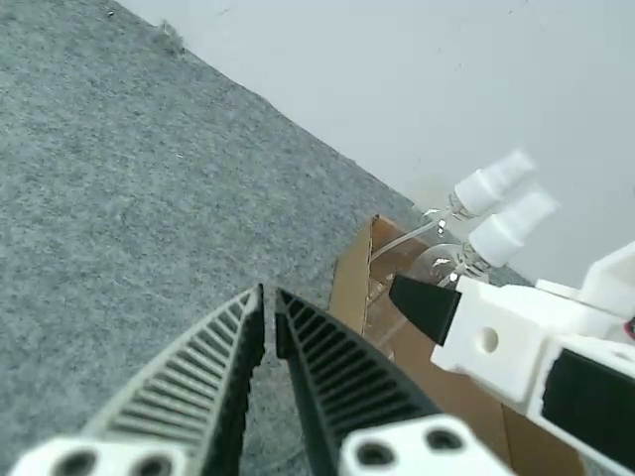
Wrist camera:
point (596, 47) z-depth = 37.0 cm
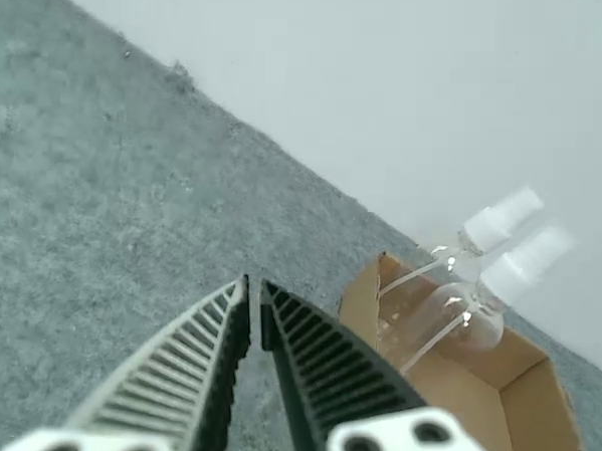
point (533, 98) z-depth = 46.1 cm
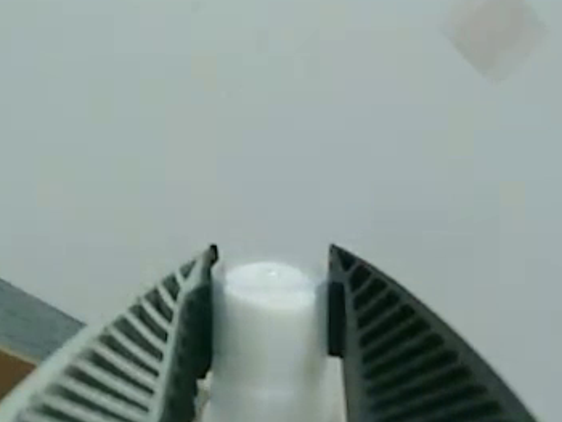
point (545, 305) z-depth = 69.0 cm
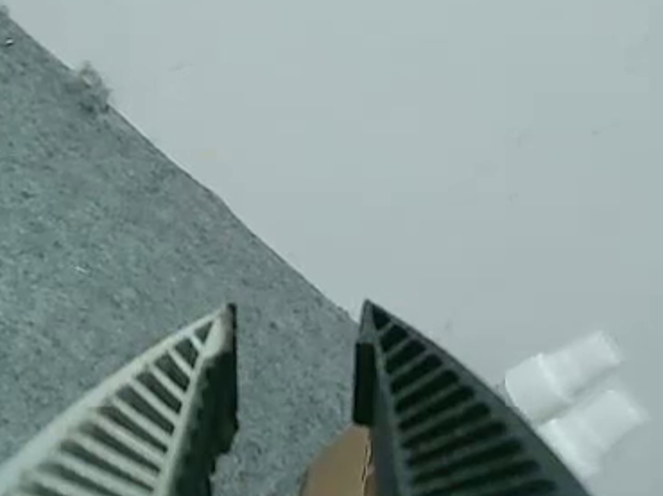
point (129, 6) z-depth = 45.3 cm
